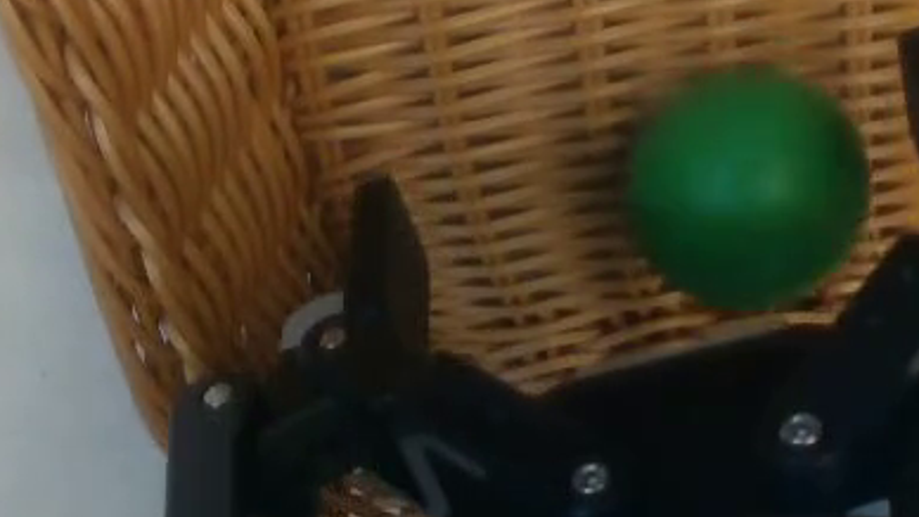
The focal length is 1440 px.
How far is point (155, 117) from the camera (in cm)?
24.6
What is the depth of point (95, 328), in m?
0.324
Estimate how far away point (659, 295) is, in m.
0.305
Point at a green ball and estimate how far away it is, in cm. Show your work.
Location: (747, 174)
Edge pixels: (664, 272), (835, 101)
Size in pixels = √((835 - 664)² + (272 - 101)²) = 242 px
True size ≈ 4.3 cm
Depth = focal length · true size / size in pixels = 1440 · 4.3 / 242 = 25.6 cm
